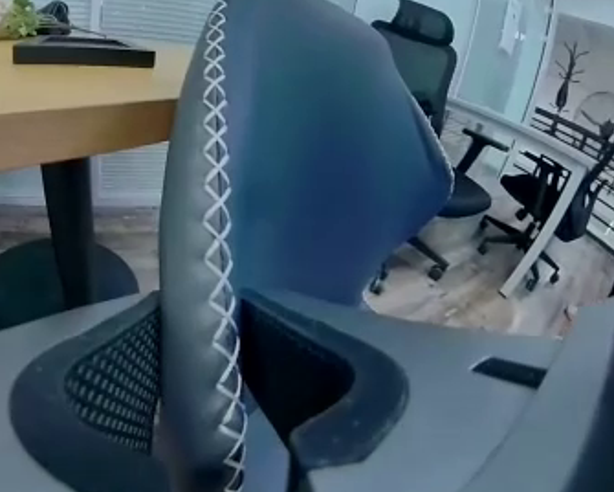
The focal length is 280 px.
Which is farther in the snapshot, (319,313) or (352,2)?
(352,2)

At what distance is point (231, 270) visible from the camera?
8.6cm

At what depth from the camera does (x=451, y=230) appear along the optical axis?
1.872m

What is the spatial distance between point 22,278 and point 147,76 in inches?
35.30

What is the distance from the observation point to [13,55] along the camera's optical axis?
0.274 feet

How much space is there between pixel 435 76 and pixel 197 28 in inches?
44.78

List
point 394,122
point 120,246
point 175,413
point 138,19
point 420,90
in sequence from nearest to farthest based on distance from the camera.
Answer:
point 175,413 → point 394,122 → point 138,19 → point 120,246 → point 420,90

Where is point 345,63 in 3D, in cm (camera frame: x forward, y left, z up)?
(17.1, -3.5, 12.0)

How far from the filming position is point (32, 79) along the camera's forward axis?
0.249 feet

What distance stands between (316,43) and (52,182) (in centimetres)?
37.6

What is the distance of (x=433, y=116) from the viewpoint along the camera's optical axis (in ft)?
4.242

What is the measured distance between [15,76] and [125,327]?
15.4cm

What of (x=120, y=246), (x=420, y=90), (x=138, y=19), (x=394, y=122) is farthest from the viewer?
(x=420, y=90)

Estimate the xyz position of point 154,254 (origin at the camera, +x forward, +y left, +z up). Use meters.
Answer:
(0.932, 0.543, -0.056)

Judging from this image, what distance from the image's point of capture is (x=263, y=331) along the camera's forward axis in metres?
0.096

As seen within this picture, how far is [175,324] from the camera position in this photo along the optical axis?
92mm

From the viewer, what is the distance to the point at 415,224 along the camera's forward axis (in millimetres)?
422

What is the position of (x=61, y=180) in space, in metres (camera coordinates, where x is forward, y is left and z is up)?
(0.267, 0.322, 0.069)

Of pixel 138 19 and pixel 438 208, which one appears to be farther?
pixel 138 19

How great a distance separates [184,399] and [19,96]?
0.443 ft

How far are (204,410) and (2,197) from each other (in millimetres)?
1317

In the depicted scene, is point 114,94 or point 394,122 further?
point 394,122

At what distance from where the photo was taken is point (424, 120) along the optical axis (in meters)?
0.353
